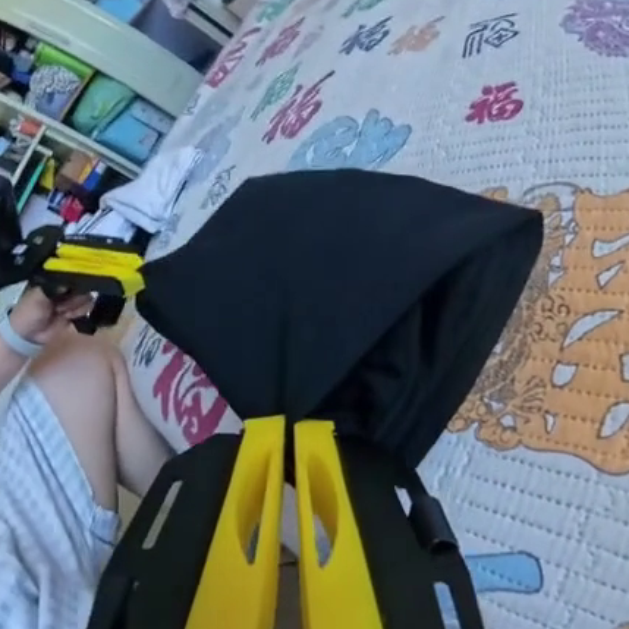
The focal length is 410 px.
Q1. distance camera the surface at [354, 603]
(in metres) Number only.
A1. 0.058

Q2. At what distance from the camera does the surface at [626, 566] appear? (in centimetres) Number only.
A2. 12.1

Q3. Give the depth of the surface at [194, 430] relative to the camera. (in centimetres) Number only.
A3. 38.0

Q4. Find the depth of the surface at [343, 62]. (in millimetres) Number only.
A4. 497

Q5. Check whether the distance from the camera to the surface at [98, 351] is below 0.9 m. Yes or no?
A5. Yes

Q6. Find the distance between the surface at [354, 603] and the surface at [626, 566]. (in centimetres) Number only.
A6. 14.8

